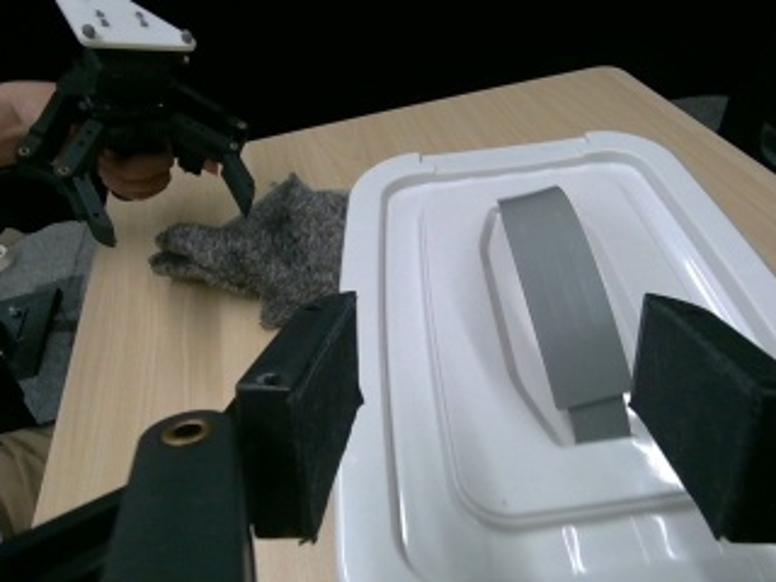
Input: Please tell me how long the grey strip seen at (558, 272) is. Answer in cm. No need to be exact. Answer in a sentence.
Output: The estimated length of the grey strip seen at (558, 272) is 9 cm.
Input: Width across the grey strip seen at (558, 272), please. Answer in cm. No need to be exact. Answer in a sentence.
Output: In reality, the grey strip seen at (558, 272) is 2 cm wide.
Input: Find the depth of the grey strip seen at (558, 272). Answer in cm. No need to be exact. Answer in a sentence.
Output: The grey strip seen at (558, 272) has a depth from the camera of 17 cm.
